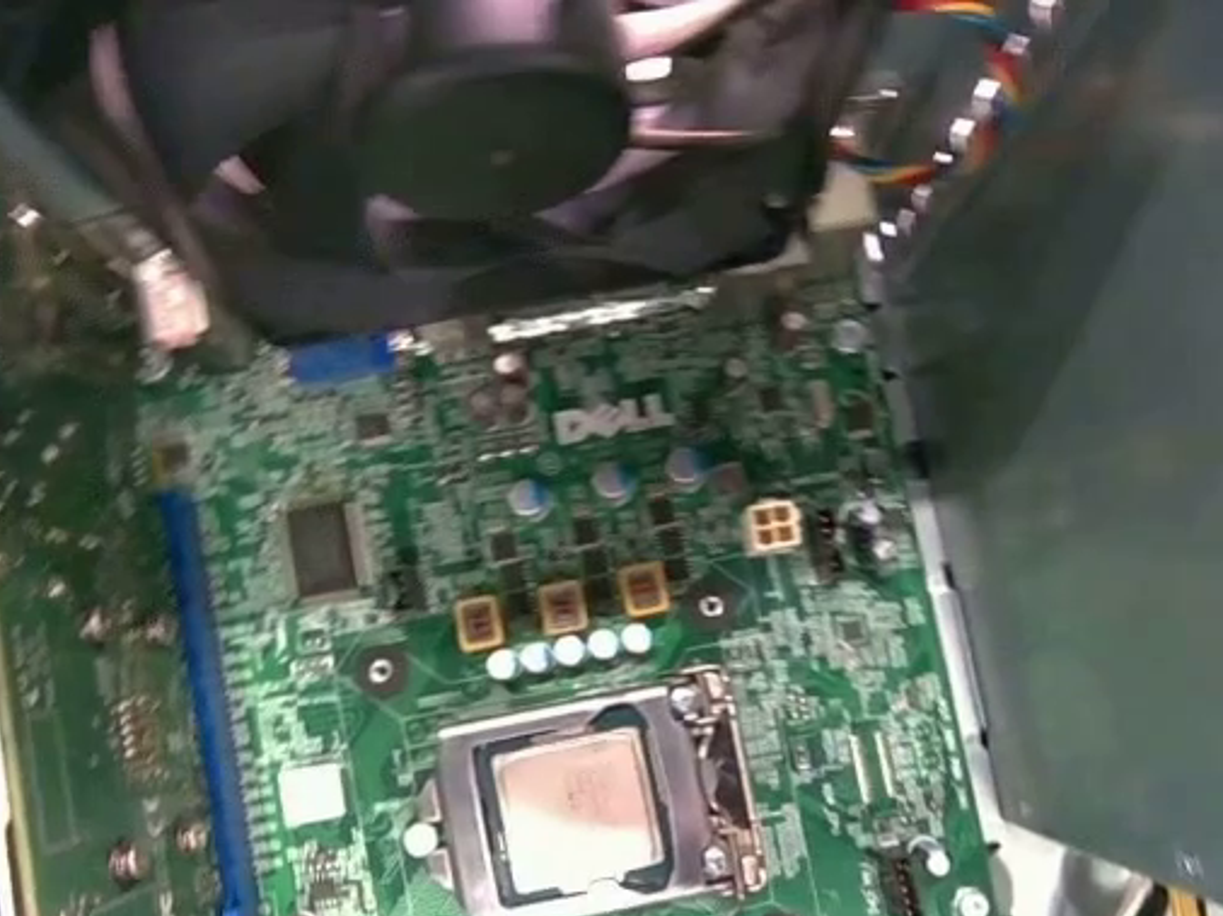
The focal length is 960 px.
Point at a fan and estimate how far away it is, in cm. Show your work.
Position in the image: (351, 163)
Edges: (97, 170), (822, 170)
Span in the image = 822 − 97 = 725 px
Real span ≈ 9.9 cm
Depth = focal length × real span / span in the image = 960 × 9.9 / 725 = 13.1 cm
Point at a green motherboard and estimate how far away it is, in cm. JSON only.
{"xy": [566, 694], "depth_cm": 21.3}
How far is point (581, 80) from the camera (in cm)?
11.3
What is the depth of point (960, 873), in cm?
21.3
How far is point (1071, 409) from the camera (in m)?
0.159
